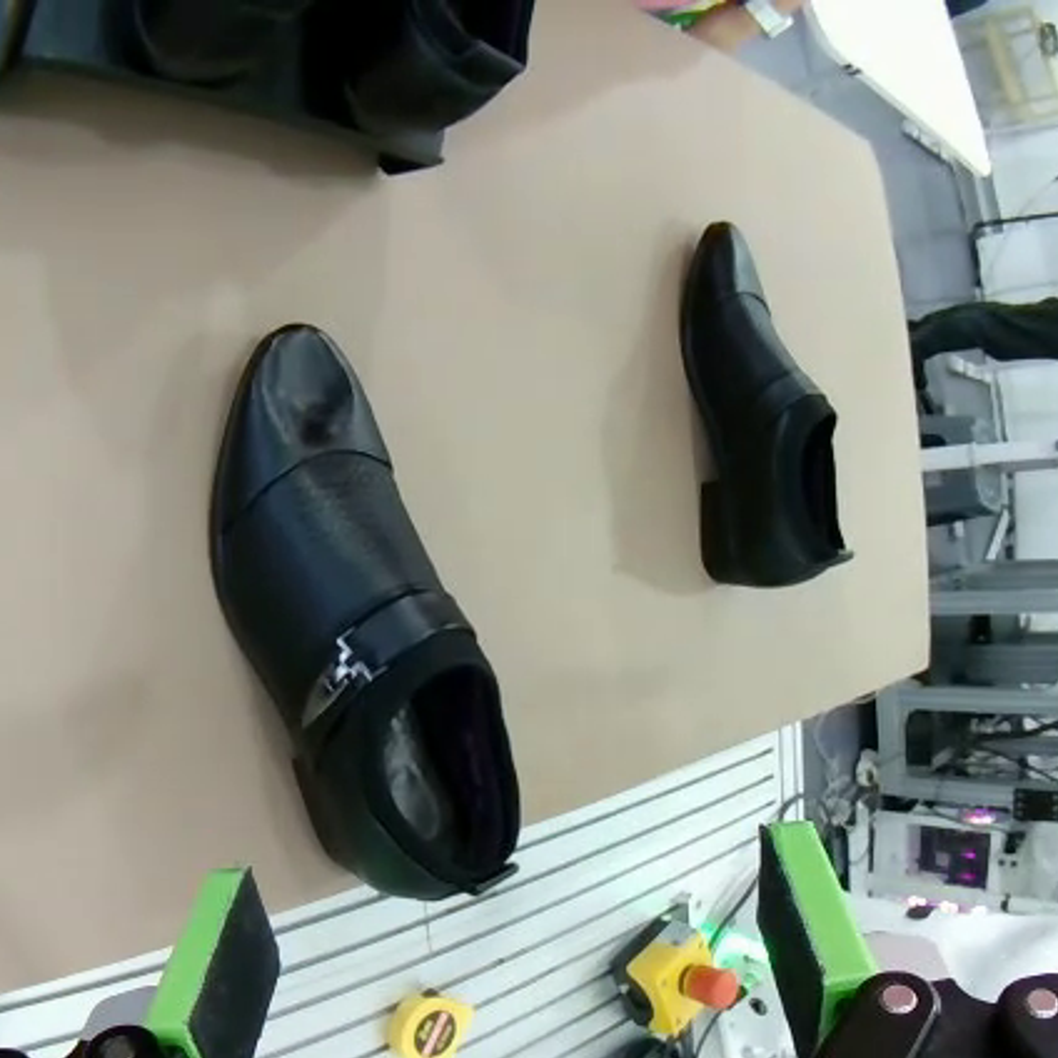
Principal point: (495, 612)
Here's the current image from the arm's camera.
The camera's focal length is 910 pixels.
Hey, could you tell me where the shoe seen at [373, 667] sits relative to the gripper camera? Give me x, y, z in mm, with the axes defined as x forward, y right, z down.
(369, -53, 22)
